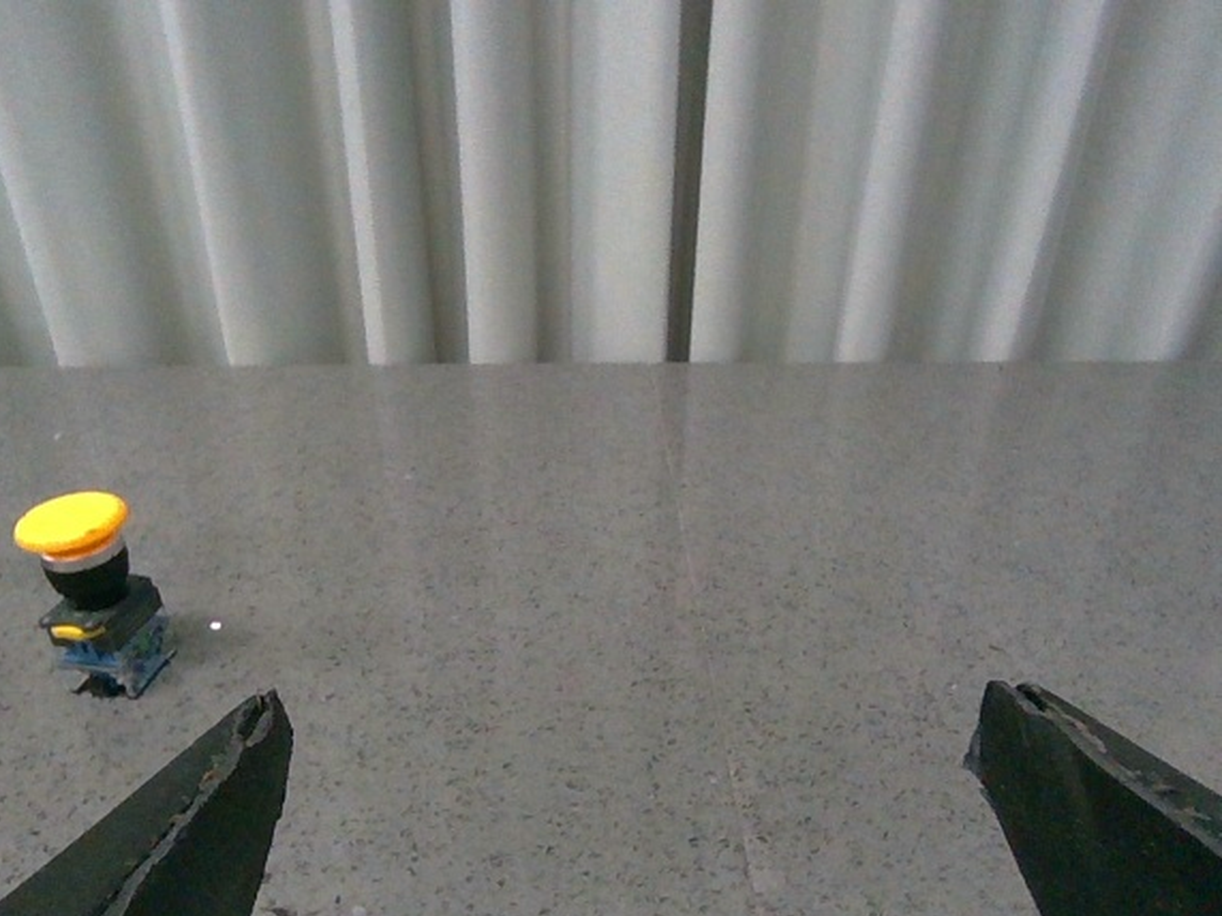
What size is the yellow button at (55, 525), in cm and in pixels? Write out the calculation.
True span ≈ 3.9 cm
Edges: (16, 525), (120, 525)
Apparent span = 120 − 16 = 104 px
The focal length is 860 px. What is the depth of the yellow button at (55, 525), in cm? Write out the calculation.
Distance from the camera = focal length × true span ÷ apparent span = 860 × 3.9 ÷ 104 = 32.2 cm
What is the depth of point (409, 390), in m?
0.635
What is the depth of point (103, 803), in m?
0.296
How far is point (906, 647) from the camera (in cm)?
36.5
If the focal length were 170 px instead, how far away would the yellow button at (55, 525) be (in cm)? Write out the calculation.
Distance from the camera = focal length × true span ÷ apparent span = 170 × 3.9 ÷ 104 = 6.4 cm
